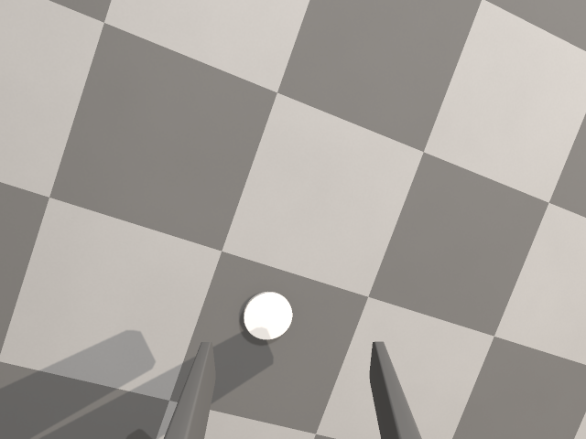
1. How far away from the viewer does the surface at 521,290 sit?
Around 18.4 cm
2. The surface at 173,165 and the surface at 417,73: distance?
Around 9.3 cm
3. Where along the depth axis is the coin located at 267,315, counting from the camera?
Around 16.4 cm
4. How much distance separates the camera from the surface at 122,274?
Around 15.4 cm
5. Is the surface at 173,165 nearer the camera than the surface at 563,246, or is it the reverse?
The surface at 173,165
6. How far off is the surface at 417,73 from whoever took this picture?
Around 16.2 cm
